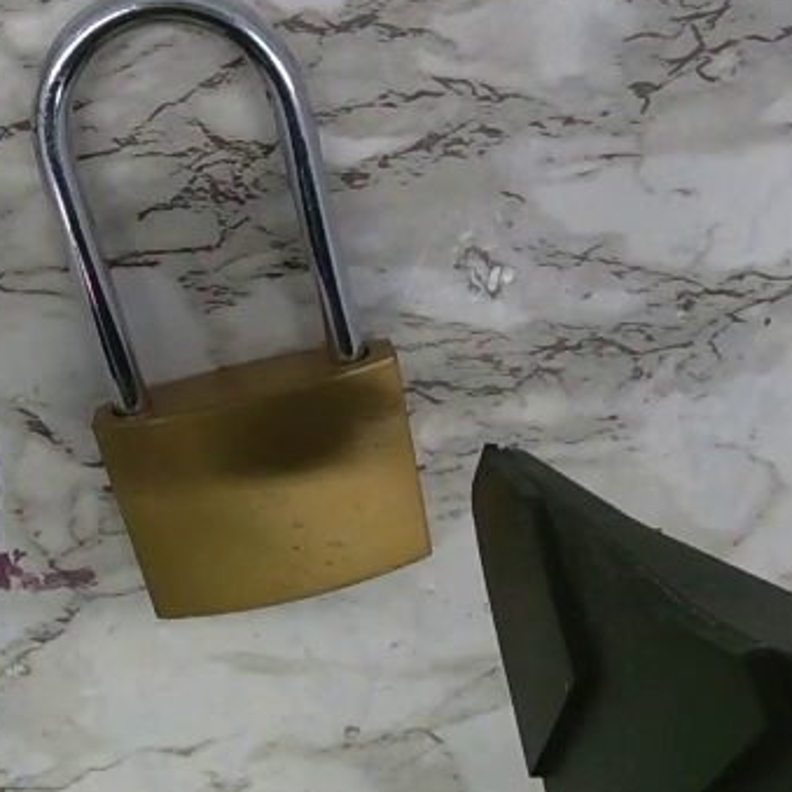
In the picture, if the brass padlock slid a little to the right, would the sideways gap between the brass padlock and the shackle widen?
yes
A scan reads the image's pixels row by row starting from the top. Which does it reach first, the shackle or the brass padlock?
the shackle
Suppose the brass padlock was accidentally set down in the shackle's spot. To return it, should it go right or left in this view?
right
